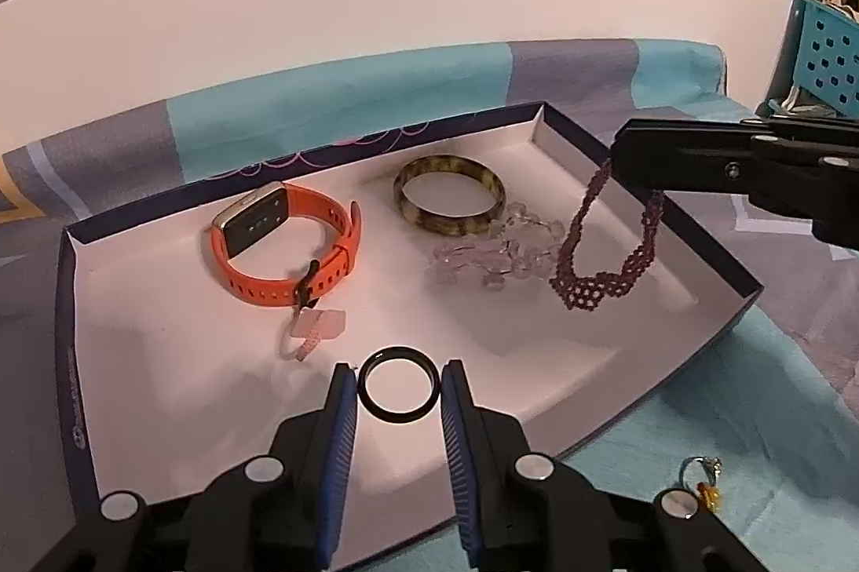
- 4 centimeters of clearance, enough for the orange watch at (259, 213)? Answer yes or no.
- No.
